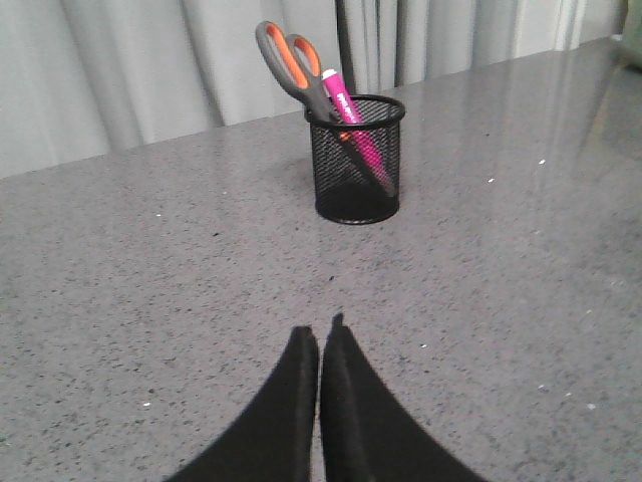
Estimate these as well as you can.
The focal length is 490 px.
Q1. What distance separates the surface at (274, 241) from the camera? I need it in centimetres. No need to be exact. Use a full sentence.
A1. The distance between the camera and the surface at (274, 241) comes out to 42 cm.

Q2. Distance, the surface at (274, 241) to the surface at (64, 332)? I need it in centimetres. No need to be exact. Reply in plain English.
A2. Straight-line distance, the surface at (274, 241) to the surface at (64, 332): 17 cm.

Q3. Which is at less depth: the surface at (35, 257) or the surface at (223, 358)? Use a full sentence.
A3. In this photo, of the surface at (35, 257) and the surface at (223, 358), the one closer to the camera is the surface at (223, 358).

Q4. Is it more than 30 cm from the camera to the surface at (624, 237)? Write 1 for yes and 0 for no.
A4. 1

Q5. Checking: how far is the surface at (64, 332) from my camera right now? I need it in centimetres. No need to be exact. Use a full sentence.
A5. Measured from the camera, the surface at (64, 332) is 33 cm away.

